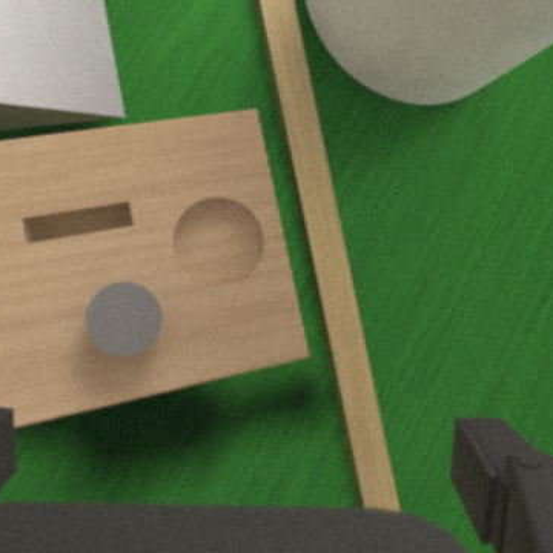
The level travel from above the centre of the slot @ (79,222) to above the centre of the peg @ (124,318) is 1.1 inches.
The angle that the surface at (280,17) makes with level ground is 0 degrees.
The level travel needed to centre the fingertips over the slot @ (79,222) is 2.5 inches.
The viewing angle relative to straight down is 13 degrees.
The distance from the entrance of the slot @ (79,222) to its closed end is 0.4 inches.
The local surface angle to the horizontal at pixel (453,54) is 88 degrees.
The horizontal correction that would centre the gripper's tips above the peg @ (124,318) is 1.4 inches.
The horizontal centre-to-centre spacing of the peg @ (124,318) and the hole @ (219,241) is 1.2 inches.
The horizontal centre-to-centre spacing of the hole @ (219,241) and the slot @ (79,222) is 1.4 inches.
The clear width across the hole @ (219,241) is 1.0 inches.
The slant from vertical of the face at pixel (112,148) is 90 degrees.
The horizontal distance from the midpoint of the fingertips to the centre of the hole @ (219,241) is 1.9 inches.
